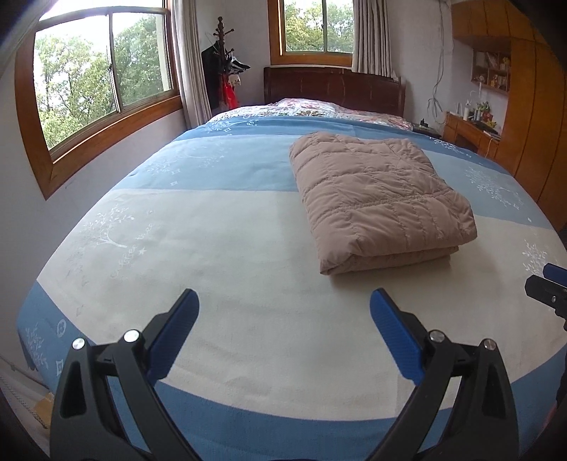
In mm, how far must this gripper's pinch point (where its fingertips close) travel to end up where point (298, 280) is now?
114

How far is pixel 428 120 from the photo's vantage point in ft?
7.578

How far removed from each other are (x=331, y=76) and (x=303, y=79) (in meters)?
0.364

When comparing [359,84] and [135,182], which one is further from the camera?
[359,84]

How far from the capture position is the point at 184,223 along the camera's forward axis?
34.4 cm

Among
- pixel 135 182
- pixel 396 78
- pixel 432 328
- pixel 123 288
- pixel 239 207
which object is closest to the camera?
pixel 432 328

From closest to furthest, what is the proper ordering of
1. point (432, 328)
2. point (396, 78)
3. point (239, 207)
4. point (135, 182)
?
point (432, 328) < point (239, 207) < point (135, 182) < point (396, 78)

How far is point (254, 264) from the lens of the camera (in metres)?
0.265

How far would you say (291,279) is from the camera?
24.3 centimetres

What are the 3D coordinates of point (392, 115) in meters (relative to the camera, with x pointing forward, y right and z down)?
(2.259, 1.396, -1.504)

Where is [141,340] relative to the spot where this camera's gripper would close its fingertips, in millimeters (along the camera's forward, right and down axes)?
(-69, -53, 6)

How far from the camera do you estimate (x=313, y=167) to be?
29.3 centimetres

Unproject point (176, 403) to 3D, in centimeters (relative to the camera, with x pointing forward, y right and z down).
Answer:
(14.8, -10.9, 17.3)

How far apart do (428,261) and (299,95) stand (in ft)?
9.272

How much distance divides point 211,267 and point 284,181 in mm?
233

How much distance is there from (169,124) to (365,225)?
193.2cm

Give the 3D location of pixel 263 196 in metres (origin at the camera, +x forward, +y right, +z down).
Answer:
(0.384, -0.036, -0.064)

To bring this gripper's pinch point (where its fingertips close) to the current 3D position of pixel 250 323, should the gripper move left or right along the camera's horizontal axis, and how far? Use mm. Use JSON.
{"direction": "left", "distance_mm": 34}

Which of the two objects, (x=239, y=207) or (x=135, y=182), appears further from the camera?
(x=135, y=182)

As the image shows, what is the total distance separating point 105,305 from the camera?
22.4cm

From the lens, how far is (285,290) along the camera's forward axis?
232mm

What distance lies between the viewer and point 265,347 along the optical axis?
7.31 inches

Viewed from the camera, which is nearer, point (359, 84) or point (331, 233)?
point (331, 233)

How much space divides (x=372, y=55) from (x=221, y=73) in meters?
1.831

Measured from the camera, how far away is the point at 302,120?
76.2 cm

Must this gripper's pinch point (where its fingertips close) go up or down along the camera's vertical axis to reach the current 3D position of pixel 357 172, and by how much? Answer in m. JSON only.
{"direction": "up", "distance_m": 0.112}

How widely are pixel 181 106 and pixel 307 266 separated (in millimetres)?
2067
